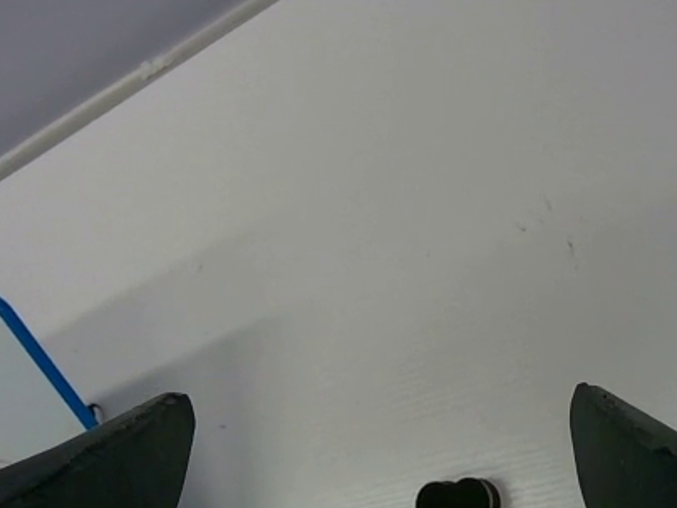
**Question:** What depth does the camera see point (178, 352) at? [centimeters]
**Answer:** Approximately 47.8 centimeters

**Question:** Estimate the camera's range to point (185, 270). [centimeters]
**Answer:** Approximately 50.2 centimeters

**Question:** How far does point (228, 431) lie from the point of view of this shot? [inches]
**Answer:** Approximately 16.9 inches

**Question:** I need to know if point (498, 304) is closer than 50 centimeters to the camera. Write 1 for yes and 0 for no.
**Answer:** 1

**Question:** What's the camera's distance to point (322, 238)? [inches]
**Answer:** Approximately 17.4 inches

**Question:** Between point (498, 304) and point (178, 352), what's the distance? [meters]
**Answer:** Approximately 0.238 meters

